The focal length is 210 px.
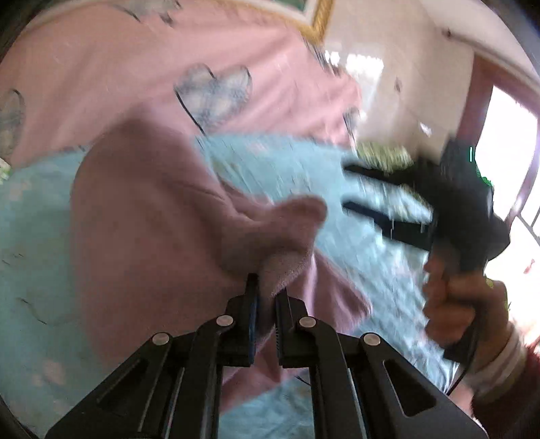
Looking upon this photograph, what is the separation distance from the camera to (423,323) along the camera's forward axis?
8.20 inches

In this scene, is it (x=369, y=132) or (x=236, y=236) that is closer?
(x=236, y=236)

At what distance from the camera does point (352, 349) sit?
0.199ft

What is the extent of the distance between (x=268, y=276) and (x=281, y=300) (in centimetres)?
1.8

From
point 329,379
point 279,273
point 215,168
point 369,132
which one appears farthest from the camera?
point 369,132

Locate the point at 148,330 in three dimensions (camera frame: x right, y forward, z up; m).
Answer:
(-0.076, 0.101, -0.069)

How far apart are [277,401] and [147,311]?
145mm

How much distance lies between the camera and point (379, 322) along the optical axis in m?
0.211

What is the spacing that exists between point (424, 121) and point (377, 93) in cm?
69.6

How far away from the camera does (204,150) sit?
42.6 centimetres

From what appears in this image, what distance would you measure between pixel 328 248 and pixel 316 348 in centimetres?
26.5

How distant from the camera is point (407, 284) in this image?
26.8cm

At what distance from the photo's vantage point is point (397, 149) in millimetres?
1167

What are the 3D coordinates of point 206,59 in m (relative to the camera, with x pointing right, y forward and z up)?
(-0.144, 0.362, 0.372)

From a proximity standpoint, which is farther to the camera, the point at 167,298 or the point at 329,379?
the point at 167,298

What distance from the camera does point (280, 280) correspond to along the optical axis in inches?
4.14

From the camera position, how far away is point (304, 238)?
118mm

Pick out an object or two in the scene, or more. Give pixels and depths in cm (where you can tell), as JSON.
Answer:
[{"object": "teal floral bedspread", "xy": [30, 243]}, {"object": "pink knit sweater", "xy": [148, 216], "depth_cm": 14.5}]
